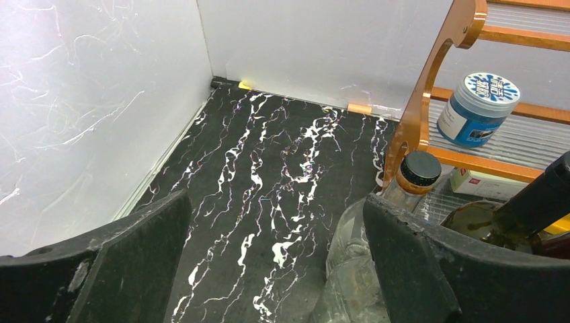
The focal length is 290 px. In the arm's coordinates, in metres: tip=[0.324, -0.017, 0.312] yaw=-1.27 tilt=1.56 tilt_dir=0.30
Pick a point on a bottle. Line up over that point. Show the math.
Bottle: at (505, 225)
Going straight down, the gripper lands at: (273, 321)
Offset right in the image ≈ 0.179 m
Offset up in the image ≈ 0.022 m
Image right, in the arm's axes = (cos(yaw), sin(yaw)) = (cos(-1.27), sin(-1.27)) = (0.296, -0.955)
Image up, in the arm's axes = (-sin(yaw), cos(yaw)) = (0.955, 0.296)
Move = offset right * image right + offset up * image up = 0.179 * (0.296, -0.955) + 0.022 * (0.955, 0.296) = (0.074, -0.164) m
New position = tip + move = (0.324, -0.017) + (0.074, -0.164) = (0.398, -0.181) m
Length of the move = sqrt(0.074^2 + (-0.164)^2) = 0.180 m
Lined up already (within 0.02 m)? 0.180 >= 0.02, so no
